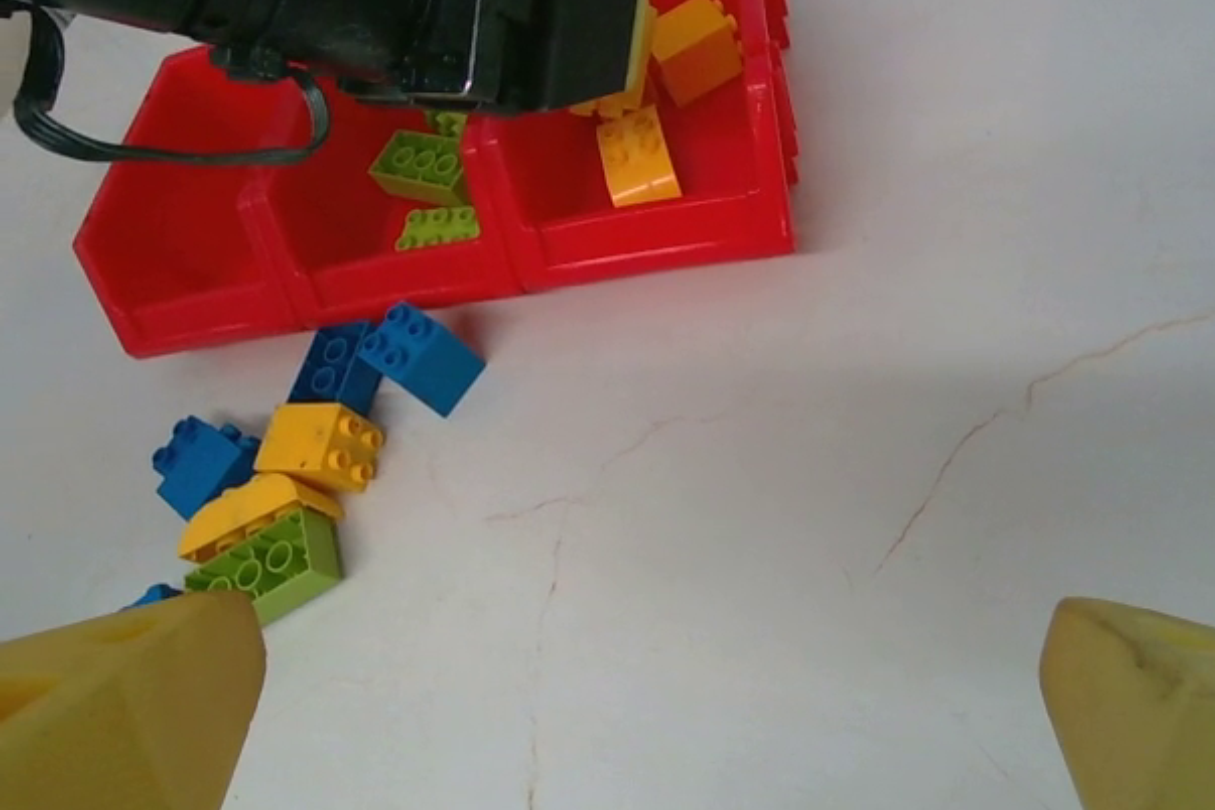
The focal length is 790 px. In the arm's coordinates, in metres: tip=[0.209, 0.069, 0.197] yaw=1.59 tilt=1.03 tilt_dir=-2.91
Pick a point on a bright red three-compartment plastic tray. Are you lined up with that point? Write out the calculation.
Bright red three-compartment plastic tray: pixel (667, 226)
Where the gripper would land if it went straight down: (847, 744)
Error right in the picture ≈ -0.044 m
Error up in the picture ≈ 0.189 m
Picture right, in the arm's axes = (cos(yaw), sin(yaw)) = (cos(1.59), sin(1.59)) = (-0.019, 1.000)
Picture up, in the arm's axes = (-sin(yaw), cos(yaw)) = (-1.000, -0.019)
Move = error right × picture right + error up × picture up = -0.044 × (-0.019, 1.000) + 0.189 × (-1.000, -0.019) = (-0.188, -0.048) m
New position = tip + move = (0.209, 0.069) + (-0.188, -0.048) = (0.021, 0.021) m
Length of the move = √((-0.188)² + (-0.048)²) = 0.194 m
Lined up (within 0.02 m)? 0.194 ≥ 0.02, so no
